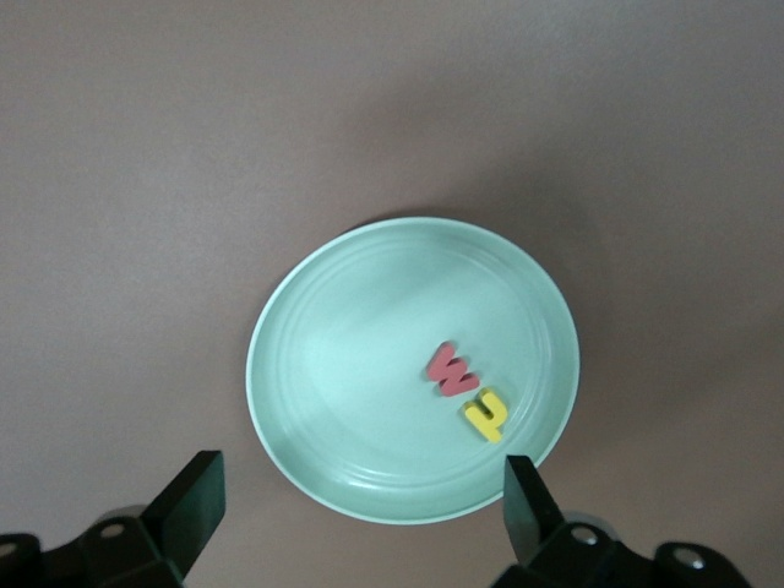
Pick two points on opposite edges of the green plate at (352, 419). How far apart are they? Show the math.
Real size ≈ 19.7 cm
Edge pixels: (287, 475), (536, 264)
Apparent size = sqrt((536 - 287)^2 + (475 - 264)^2) = 326 px
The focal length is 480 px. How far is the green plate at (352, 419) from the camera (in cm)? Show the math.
Depth = focal length * real size / apparent size = 480 * 19.7 / 326 = 29.0 cm
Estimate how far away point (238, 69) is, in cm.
25.5
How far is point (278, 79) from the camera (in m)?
0.258
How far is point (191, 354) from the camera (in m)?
0.295
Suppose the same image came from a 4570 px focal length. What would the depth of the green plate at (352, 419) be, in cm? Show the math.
Depth = focal length * real size / apparent size = 4570 * 19.7 / 326 = 276.2 cm
